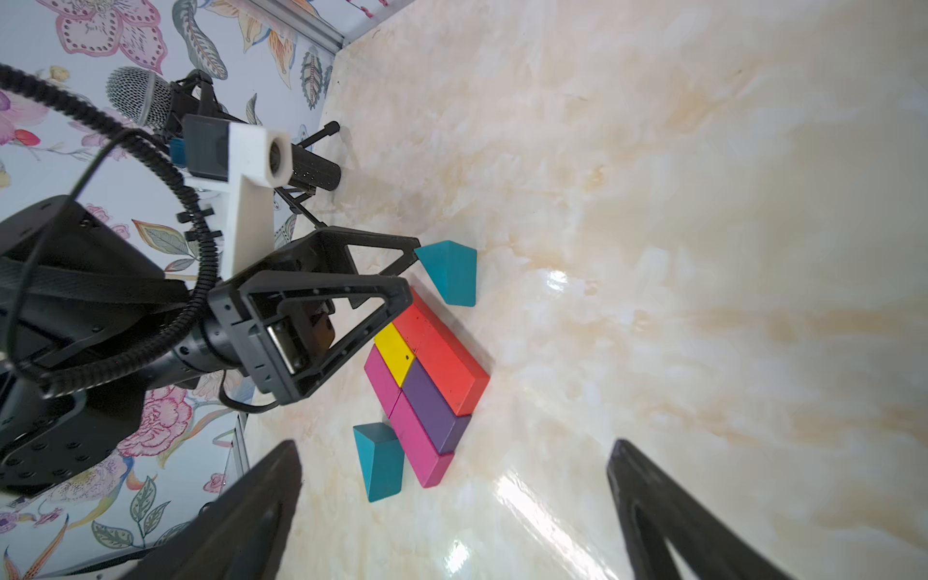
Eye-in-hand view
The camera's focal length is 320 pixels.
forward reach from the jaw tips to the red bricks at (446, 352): 5 inches.
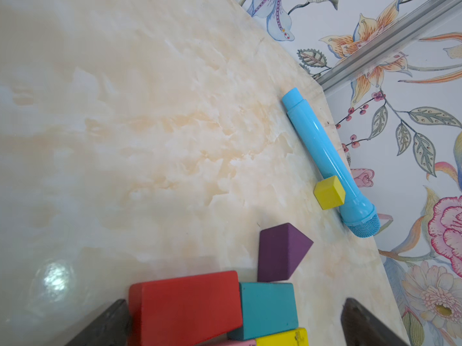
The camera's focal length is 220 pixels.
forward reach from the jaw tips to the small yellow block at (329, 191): 8 inches.
